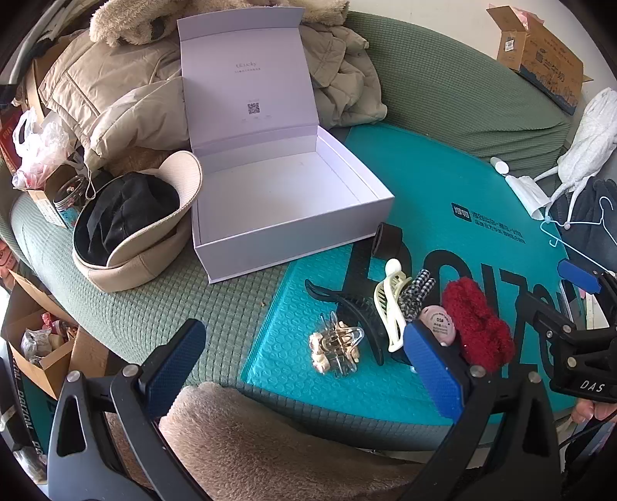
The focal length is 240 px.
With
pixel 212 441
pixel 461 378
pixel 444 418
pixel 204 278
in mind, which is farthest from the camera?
pixel 204 278

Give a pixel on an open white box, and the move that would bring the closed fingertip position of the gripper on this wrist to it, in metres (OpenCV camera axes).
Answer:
(289, 200), offset (-0.021, -0.102, 0.201)

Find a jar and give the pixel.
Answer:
(71,200)

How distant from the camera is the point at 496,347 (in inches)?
6.04

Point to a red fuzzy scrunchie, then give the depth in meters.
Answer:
(478,328), 0.172 meters

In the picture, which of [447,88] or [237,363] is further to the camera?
[447,88]

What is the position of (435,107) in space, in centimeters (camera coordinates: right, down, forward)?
(37.4, -40.3, 51.5)

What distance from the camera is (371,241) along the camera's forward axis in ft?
0.97

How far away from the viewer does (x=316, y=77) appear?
16.55 inches

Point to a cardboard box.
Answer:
(540,54)

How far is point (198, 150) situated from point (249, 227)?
172 mm

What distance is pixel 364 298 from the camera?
0.23 metres

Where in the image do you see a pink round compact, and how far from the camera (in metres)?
(440, 324), 0.203 metres

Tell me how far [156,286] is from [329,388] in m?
0.22

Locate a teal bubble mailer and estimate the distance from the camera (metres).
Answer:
(463,185), 0.408 metres

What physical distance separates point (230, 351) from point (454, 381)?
19.6 centimetres

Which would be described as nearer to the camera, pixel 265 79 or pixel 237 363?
pixel 237 363

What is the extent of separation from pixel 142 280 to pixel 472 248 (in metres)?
0.46

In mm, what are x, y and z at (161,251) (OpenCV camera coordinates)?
(-158, 4, 228)

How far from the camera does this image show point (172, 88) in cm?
26.8

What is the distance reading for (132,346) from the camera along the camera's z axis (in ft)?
0.69

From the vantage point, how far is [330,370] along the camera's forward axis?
7.29 inches

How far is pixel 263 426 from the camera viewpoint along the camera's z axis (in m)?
0.15
